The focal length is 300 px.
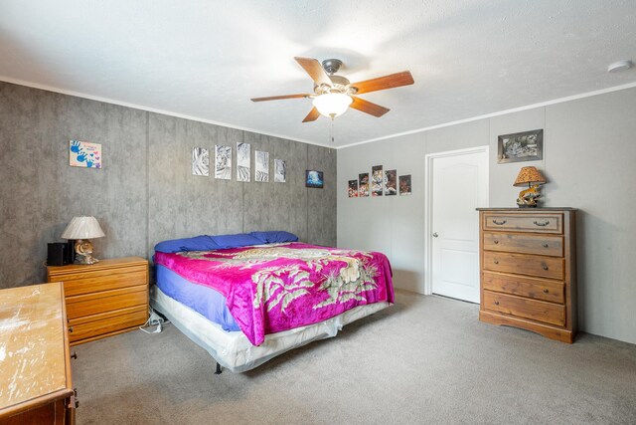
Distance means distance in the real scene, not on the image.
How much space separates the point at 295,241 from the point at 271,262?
6.28 feet

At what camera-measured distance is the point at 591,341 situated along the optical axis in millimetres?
2848

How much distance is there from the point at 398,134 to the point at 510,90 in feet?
5.93

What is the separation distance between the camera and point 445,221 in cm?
429

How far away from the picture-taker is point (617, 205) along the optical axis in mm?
2908

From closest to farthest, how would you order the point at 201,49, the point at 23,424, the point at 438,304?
the point at 23,424
the point at 201,49
the point at 438,304

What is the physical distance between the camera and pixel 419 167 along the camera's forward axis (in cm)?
445

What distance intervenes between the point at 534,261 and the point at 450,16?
7.80ft

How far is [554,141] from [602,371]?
2229 mm

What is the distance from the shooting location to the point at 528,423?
69.4 inches

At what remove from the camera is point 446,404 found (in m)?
1.93

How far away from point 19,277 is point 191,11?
9.58 ft

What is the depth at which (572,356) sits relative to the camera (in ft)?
8.33

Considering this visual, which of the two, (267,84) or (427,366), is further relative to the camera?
(267,84)

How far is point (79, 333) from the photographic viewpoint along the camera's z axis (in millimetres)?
2738

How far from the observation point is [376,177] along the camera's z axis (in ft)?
16.5

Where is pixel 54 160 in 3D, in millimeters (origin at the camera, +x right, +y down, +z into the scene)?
(-2620, -513, 3004)

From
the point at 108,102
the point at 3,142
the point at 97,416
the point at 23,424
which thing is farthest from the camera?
the point at 108,102

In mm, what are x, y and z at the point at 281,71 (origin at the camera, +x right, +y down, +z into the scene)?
(-307, -1193, 2559)

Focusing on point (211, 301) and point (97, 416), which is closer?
point (97, 416)

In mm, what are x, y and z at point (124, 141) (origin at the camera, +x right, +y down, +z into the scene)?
(-2174, -793, 3402)

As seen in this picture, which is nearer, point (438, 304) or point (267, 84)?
point (267, 84)

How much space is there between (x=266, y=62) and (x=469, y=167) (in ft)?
9.79
